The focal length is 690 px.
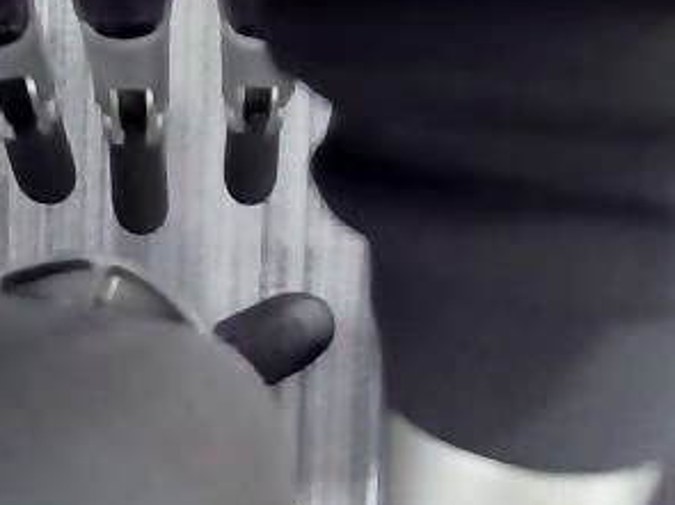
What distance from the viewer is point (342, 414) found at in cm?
60.6

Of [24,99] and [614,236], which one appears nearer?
[614,236]

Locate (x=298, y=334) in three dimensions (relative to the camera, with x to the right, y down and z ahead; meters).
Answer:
(-0.033, 0.070, 0.589)

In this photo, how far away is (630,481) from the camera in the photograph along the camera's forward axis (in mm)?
66

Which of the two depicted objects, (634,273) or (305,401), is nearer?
(634,273)

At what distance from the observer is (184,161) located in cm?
58.8

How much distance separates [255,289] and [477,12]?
0.548 metres

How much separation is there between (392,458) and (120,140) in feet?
0.347

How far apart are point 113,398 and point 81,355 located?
0.034 feet

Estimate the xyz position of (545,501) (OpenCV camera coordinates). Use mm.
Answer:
(18, 22, 65)

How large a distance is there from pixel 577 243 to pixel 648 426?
0.019 metres

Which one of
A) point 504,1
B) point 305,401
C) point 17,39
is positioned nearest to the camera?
point 504,1

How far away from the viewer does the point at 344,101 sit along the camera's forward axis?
6.3 cm

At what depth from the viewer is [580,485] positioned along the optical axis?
0.210 ft

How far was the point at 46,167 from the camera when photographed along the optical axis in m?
0.158

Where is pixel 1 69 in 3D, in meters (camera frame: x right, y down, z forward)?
(-0.064, -0.035, 0.127)

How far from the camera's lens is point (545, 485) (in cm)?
6.4

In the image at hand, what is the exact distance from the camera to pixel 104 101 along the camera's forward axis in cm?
14.4

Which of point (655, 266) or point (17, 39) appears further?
point (17, 39)

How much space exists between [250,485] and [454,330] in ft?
0.115

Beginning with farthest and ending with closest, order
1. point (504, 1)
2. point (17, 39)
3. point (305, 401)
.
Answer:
point (305, 401) → point (17, 39) → point (504, 1)

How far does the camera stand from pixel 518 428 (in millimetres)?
64
